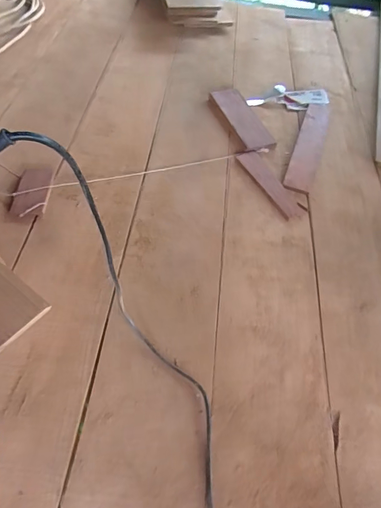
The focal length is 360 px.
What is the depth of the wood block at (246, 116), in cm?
97.0
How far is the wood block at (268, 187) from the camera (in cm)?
86.0
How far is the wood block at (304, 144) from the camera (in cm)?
95.4
